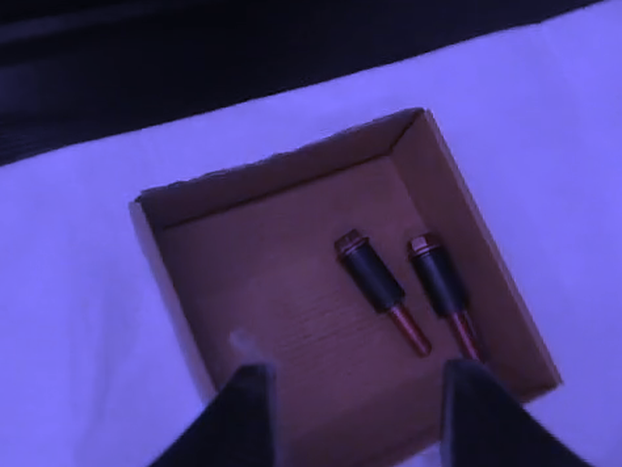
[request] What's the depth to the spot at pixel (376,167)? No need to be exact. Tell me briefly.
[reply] About 35 cm from the camera.
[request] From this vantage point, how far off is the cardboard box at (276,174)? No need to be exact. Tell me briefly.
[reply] 31 cm.
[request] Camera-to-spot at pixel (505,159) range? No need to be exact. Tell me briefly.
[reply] About 37 cm.
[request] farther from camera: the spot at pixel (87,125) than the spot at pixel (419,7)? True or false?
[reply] false
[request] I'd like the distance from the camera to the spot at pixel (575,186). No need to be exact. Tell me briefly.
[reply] That's 37 cm.
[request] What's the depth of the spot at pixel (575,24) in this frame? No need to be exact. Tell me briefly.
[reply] About 40 cm from the camera.
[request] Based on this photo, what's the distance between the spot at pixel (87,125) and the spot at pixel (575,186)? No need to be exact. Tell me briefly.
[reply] Looks like 27 cm.
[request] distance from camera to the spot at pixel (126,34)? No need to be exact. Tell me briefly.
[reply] Around 36 cm.
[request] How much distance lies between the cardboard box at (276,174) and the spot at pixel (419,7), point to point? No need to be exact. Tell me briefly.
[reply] About 16 cm.
